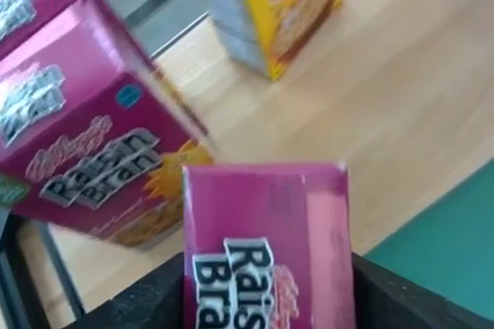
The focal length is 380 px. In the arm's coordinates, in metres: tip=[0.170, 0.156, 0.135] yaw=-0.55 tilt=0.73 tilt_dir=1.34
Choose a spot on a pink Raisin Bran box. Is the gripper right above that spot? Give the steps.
Pink Raisin Bran box: pixel (267, 282)
Going straight down, the gripper lands at: (267, 268)
Offset right in the picture ≈ 0.004 m
Offset up in the picture ≈ -0.007 m
Picture right, in the arm's axes = (cos(yaw), sin(yaw)) = (cos(-0.55), sin(-0.55)) = (0.853, -0.523)
Picture up, in the arm's axes = (-sin(yaw), cos(yaw)) = (0.523, 0.853)
Move = offset right × picture right + offset up × picture up = 0.004 × (0.853, -0.523) + (-0.007) × (0.523, 0.853) = (0.000, -0.008) m
Goal = tip + move = (0.170, 0.156) + (0.000, -0.008) = (0.170, 0.148) m
Distance to move = √(0.000² + (-0.008)²) = 0.008 m
Lined up (within 0.02 m)? 0.008 < 0.02, so yes
